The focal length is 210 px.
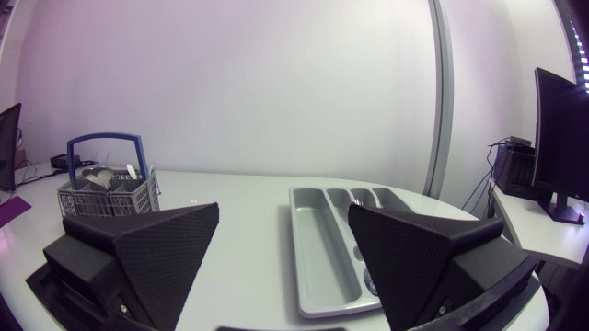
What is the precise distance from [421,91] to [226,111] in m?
0.844

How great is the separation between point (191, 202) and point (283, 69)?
1.848ft

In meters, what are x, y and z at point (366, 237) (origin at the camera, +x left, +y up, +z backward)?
(-0.035, -0.036, -0.082)

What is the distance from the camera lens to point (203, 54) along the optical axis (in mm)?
713

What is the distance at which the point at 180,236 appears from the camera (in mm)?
65

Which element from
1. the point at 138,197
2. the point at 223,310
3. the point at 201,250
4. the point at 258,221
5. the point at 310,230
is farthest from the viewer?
the point at 258,221

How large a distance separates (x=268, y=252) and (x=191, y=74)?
70.9cm

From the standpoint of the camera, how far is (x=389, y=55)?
0.738 metres

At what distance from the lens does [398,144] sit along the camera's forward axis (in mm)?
820

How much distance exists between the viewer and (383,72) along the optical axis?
75.3 cm

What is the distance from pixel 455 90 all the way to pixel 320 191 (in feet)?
2.881

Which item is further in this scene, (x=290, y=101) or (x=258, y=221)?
(x=290, y=101)

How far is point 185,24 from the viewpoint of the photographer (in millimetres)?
676

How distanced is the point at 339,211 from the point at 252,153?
42.9 centimetres

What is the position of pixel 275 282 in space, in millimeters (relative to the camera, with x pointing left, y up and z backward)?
(16, -197, -278)

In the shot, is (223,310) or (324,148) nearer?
(223,310)

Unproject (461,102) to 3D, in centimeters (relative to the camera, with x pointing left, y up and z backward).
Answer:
(-88.6, 26.5, -75.5)

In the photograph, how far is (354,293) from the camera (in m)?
0.231

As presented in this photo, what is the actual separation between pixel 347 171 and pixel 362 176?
73mm

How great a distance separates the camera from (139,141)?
330mm

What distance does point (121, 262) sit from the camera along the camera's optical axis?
0.035 metres

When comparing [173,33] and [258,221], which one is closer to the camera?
[258,221]

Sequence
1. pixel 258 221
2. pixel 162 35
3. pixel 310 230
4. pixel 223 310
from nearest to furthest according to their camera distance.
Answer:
pixel 223 310, pixel 310 230, pixel 258 221, pixel 162 35
